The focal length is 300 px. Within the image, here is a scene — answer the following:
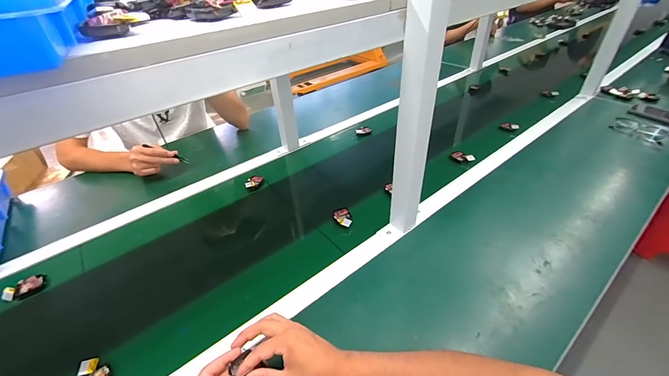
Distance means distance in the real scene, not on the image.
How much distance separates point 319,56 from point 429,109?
204 millimetres

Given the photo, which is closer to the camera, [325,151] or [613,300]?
[325,151]

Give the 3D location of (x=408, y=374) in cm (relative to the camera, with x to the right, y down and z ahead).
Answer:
(8.7, 22.1, 35.9)

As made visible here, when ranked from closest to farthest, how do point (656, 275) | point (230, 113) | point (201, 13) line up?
point (201, 13), point (230, 113), point (656, 275)

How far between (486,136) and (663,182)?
649 millimetres

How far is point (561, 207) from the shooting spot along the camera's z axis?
63.4 centimetres

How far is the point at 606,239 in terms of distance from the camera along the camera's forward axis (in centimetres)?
56.7

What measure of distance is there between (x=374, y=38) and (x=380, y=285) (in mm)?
391

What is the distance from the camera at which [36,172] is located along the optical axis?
1.915 m

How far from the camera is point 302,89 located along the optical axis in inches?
101.65

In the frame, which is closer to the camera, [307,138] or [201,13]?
[201,13]

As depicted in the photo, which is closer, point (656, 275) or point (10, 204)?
point (10, 204)

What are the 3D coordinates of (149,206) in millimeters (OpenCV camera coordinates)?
(-454, 45, 745)

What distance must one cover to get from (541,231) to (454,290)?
0.760 ft

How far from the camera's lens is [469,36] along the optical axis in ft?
6.006

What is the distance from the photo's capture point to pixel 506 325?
0.455 m

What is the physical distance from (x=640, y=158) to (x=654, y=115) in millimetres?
267

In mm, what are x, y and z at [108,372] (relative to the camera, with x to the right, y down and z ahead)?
(-324, 264, 435)

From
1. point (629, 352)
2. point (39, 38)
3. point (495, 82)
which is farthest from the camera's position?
point (495, 82)

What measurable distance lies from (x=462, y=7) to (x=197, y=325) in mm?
861

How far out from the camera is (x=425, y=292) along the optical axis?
0.520 meters

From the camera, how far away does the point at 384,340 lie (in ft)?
1.520

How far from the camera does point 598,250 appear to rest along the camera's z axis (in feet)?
1.819
